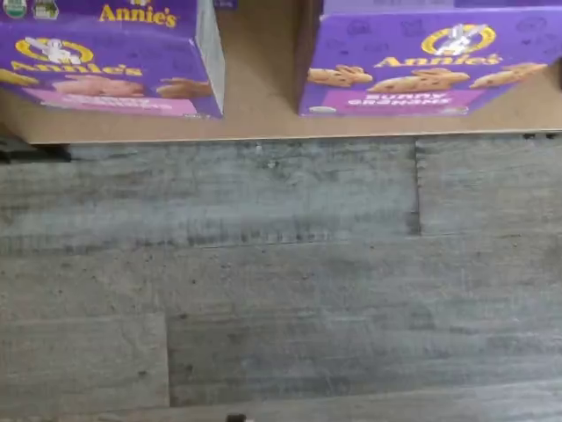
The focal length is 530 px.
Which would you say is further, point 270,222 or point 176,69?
point 270,222

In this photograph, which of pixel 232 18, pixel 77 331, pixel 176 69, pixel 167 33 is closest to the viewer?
pixel 167 33

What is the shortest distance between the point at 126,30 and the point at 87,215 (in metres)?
0.30

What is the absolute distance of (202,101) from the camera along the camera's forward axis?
34.9cm

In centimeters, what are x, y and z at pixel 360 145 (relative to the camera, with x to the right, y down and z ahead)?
(6.8, -7.1, 49.9)

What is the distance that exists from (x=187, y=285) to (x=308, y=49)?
0.27 meters

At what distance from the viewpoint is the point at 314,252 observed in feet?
1.62

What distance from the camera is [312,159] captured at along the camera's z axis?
0.50 m

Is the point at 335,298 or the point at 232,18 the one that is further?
the point at 335,298

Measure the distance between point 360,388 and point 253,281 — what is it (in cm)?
13.9

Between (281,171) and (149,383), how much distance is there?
0.23m

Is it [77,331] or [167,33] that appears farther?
[77,331]

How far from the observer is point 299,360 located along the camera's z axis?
48.8cm

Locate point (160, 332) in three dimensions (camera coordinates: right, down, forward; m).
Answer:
(-0.117, 0.102, 0.485)

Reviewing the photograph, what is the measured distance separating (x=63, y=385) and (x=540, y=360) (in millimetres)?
438

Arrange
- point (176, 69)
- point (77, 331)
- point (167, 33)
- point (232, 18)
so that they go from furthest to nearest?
point (77, 331) > point (232, 18) > point (176, 69) > point (167, 33)

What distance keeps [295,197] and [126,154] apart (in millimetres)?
161

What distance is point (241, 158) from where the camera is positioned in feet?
1.62

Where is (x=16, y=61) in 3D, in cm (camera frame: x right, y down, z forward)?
(-13.7, -8.0, 26.8)

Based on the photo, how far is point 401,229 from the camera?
497 millimetres

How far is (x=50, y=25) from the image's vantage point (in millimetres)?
222

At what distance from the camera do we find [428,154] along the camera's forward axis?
50.1 cm

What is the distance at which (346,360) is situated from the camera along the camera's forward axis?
490mm
